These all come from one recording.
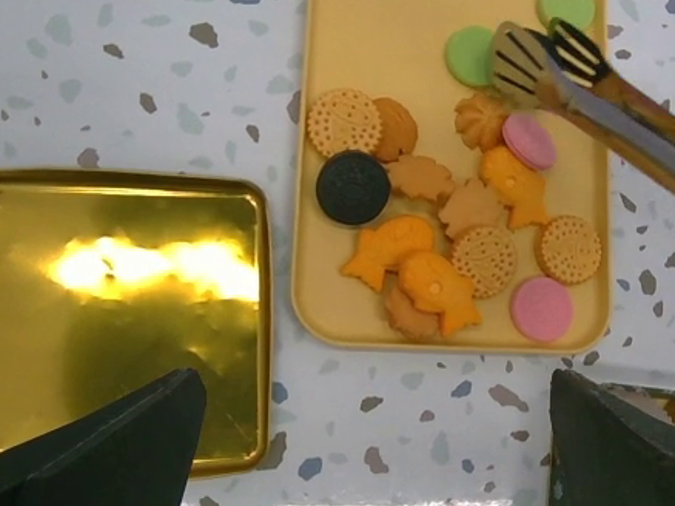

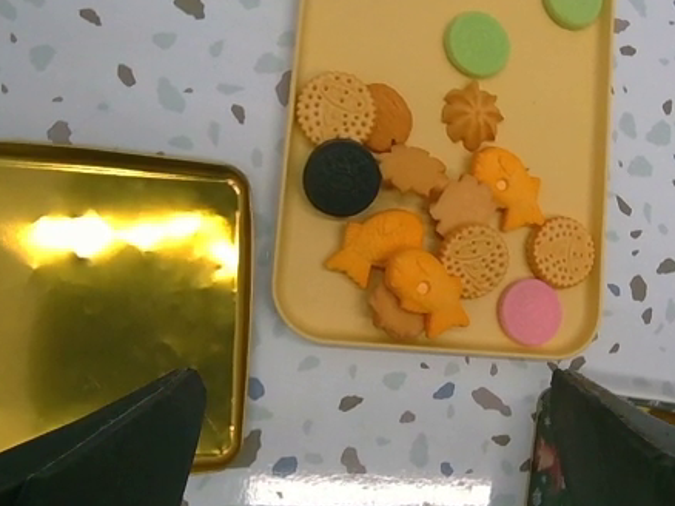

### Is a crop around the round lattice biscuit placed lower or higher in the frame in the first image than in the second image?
lower

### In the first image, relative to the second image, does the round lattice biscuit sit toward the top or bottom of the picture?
bottom

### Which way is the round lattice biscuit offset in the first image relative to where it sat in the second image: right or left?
right

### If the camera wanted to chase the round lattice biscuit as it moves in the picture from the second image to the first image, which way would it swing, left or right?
right

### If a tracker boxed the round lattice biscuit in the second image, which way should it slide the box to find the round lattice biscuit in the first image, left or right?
right

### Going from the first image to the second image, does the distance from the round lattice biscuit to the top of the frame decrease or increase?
decrease

